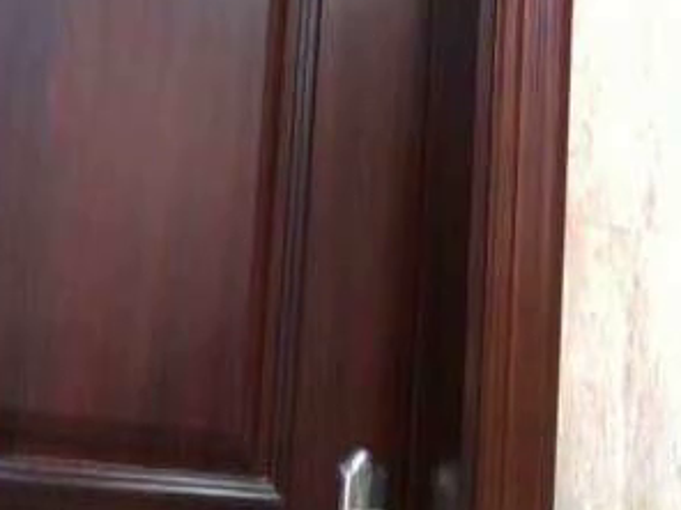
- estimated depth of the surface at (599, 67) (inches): 26.7
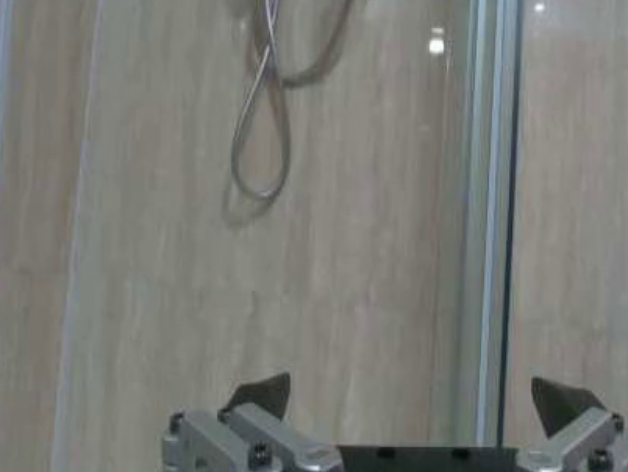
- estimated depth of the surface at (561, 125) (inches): 39.9
